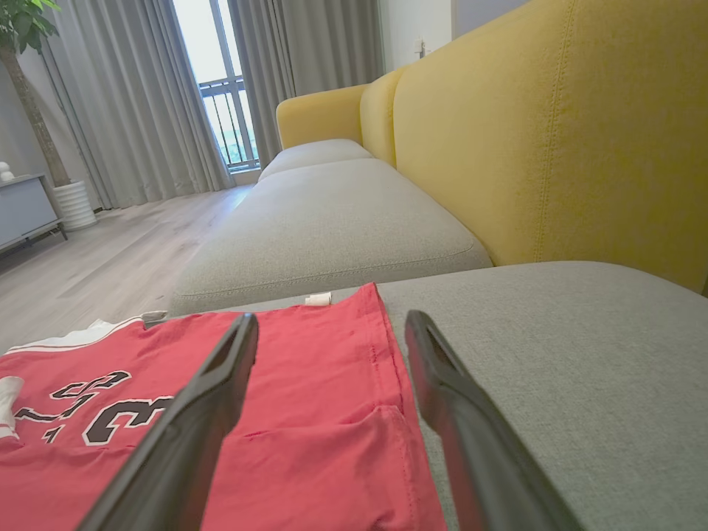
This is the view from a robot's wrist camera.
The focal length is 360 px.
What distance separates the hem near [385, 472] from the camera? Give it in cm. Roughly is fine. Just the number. 18
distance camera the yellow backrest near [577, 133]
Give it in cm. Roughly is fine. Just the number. 49
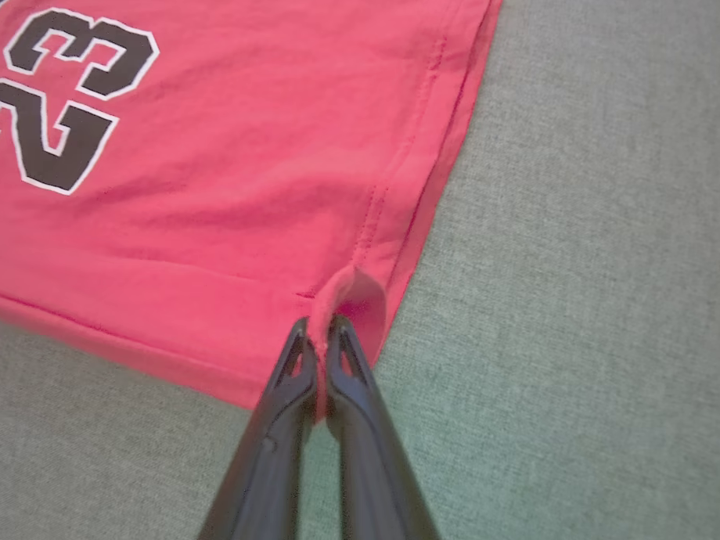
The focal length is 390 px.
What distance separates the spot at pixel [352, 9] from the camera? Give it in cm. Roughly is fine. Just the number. 19
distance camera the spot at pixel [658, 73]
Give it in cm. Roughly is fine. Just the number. 20
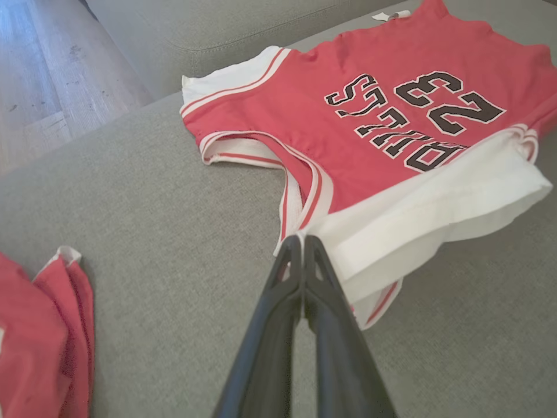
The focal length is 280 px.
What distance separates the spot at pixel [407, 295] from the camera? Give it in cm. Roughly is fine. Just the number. 19
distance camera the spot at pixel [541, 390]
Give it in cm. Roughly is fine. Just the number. 16
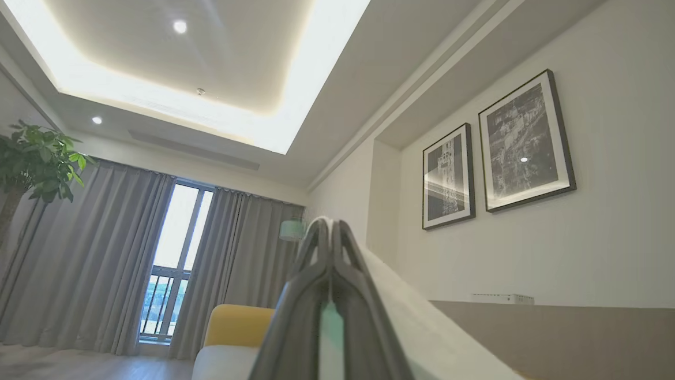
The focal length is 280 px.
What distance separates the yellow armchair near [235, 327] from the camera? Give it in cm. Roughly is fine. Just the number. 241
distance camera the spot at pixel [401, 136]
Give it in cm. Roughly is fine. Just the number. 231
